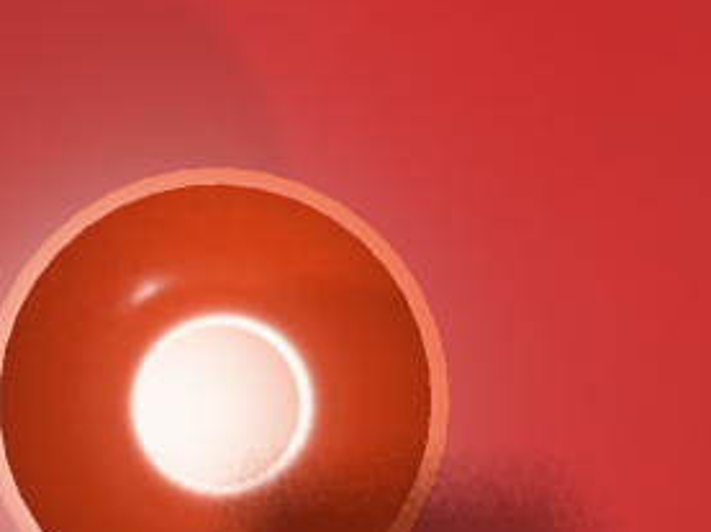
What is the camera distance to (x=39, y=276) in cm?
21.6

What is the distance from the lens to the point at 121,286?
23.4 centimetres

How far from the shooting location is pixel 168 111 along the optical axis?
251mm

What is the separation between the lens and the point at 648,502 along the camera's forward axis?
0.243 metres

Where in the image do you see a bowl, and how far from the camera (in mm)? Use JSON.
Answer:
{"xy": [214, 402], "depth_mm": 237}

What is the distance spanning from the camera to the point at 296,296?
0.785ft

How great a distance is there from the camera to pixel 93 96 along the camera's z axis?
0.822 ft

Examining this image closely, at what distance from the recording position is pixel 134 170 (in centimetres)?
24.8

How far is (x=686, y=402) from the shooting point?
0.248 metres
